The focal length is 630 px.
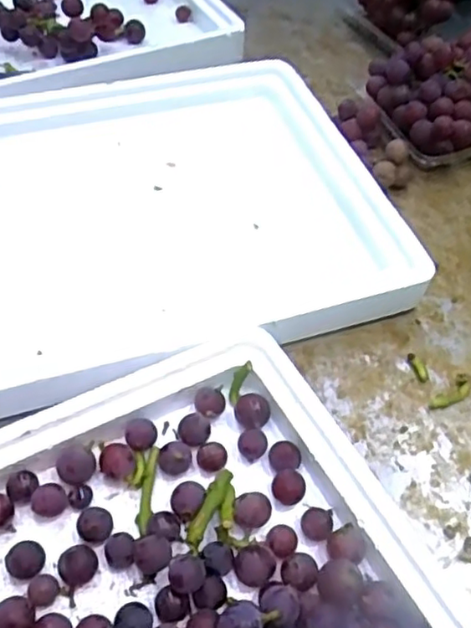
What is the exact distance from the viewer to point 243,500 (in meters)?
0.417

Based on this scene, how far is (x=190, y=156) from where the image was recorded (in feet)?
2.193

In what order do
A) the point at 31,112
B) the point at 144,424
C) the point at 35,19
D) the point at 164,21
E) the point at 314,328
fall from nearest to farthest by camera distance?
the point at 144,424
the point at 314,328
the point at 31,112
the point at 35,19
the point at 164,21

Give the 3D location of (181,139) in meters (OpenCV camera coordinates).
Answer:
(-0.058, -0.187, 0.687)

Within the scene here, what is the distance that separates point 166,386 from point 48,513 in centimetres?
11.9

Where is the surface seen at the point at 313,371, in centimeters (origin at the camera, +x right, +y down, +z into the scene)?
(6.5, 4.8, 52.7)

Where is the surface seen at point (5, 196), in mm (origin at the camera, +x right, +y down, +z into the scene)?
(-231, -118, 642)

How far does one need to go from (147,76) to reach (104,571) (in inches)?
20.93

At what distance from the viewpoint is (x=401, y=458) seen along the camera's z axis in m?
0.480

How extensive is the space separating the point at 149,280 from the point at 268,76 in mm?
288

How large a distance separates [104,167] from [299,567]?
45.7 centimetres

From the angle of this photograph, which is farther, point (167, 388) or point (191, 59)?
point (191, 59)

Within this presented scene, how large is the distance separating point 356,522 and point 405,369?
0.163 metres

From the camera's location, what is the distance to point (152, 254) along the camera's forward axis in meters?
0.625

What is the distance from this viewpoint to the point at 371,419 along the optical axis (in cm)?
50.0

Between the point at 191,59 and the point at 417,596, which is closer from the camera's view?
the point at 417,596

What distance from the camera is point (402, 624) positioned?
36.7cm

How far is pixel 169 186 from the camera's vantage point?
0.643 metres

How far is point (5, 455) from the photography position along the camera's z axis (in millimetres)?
426

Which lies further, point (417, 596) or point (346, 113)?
point (346, 113)

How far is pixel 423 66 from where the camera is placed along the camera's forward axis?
2.239 ft

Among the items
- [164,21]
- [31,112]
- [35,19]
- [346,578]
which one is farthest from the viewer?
[164,21]

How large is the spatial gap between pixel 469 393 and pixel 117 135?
449 millimetres
